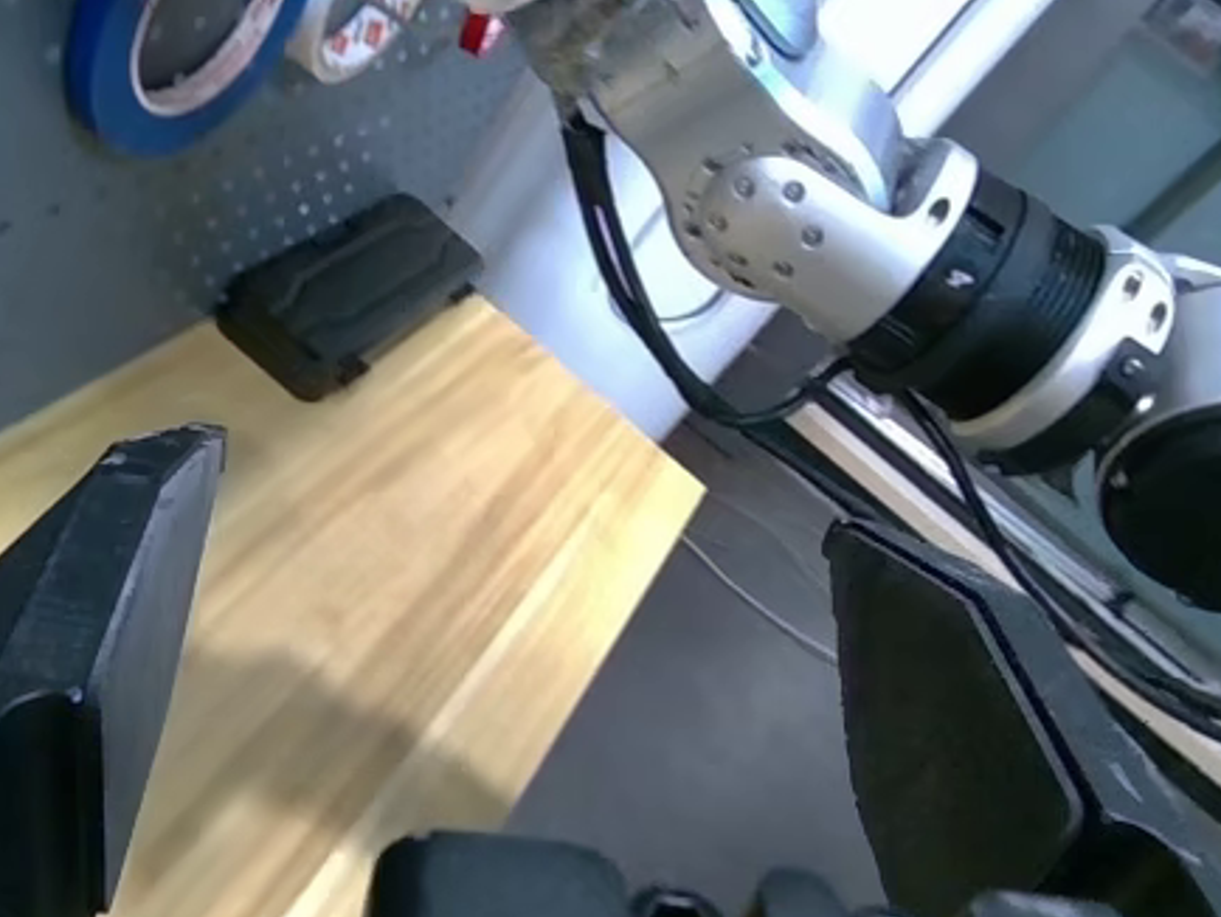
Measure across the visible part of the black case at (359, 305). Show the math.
Physical size ≈ 7.8 cm
Opposite edges: (310, 242), (389, 344)
Apparent size = √((389 − 310)² + (344 − 242)²) = 129 px
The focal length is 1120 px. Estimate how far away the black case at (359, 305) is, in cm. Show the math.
Depth = focal length × physical size ÷ apparent size = 1120 × 7.8 ÷ 129 = 67.7 cm
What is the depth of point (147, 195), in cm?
45.2
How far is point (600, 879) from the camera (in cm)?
6.2
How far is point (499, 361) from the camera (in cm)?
71.1
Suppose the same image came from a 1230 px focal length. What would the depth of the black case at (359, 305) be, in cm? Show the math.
Depth = focal length × physical size ÷ apparent size = 1230 × 7.8 ÷ 129 = 74.4 cm
